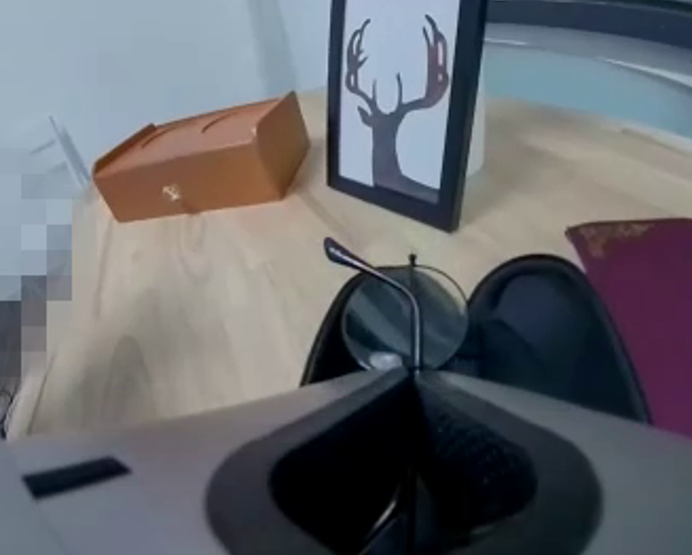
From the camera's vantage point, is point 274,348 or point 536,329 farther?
point 274,348

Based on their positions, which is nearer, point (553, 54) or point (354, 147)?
point (354, 147)

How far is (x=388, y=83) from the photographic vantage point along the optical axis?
227 mm

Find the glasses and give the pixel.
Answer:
(390, 316)

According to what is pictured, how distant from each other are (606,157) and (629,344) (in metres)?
0.289

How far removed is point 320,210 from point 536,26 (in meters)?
0.810

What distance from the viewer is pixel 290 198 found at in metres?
0.337

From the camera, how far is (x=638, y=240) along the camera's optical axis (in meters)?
0.127

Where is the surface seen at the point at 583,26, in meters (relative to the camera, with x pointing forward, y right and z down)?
(0.447, 0.516, -0.560)

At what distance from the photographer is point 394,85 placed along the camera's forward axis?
22.4 centimetres

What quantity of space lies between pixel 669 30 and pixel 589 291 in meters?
0.696

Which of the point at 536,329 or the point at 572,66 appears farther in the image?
the point at 572,66

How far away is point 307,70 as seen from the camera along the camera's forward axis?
48.00 inches

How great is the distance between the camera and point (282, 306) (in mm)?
233

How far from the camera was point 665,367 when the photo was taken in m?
0.085

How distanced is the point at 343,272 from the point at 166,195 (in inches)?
9.77

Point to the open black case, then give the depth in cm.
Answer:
[553, 325], 13.7 cm

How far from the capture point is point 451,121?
0.198 m

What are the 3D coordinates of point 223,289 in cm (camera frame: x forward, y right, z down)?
(26.0, -9.8, 1.1)
